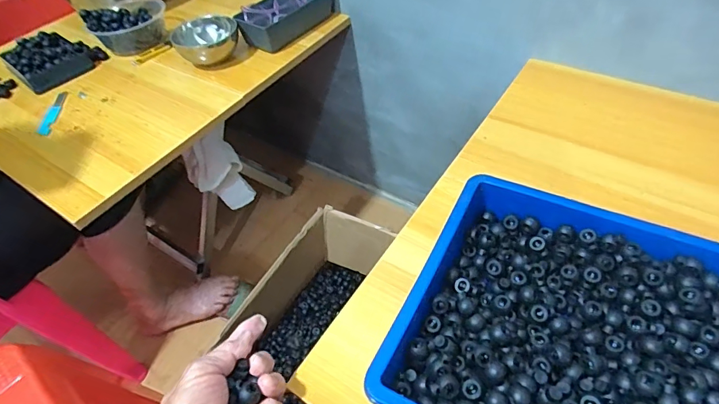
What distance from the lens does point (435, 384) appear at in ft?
1.092

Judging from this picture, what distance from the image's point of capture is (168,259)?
2.948 ft

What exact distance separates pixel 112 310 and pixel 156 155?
0.583 meters

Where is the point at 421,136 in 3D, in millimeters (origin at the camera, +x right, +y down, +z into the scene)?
(144, -151, 994)

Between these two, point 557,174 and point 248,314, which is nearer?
point 557,174

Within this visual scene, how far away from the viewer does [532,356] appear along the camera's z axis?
357 mm

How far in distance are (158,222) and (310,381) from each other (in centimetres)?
98.3

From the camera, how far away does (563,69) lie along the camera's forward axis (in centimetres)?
64.9

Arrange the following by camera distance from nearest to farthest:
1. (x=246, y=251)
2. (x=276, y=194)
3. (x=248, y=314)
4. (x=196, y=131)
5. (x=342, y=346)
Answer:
(x=342, y=346) < (x=196, y=131) < (x=248, y=314) < (x=246, y=251) < (x=276, y=194)

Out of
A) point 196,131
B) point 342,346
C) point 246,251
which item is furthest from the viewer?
point 246,251

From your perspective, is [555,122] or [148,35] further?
[148,35]

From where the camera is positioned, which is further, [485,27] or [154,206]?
[154,206]

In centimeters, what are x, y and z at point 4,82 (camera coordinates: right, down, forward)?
(-63.4, -21.3, 77.5)

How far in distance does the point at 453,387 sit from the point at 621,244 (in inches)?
8.09

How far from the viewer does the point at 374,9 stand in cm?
78.8

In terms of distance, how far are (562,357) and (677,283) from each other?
0.133m

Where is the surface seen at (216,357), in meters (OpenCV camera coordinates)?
(-0.111, 0.122, 0.339)

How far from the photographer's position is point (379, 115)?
39.13 inches

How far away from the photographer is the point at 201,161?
0.806 m

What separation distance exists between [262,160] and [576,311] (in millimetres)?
997

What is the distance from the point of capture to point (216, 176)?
81.5 cm

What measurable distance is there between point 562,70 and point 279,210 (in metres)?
0.791

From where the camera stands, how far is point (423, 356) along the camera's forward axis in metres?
0.352
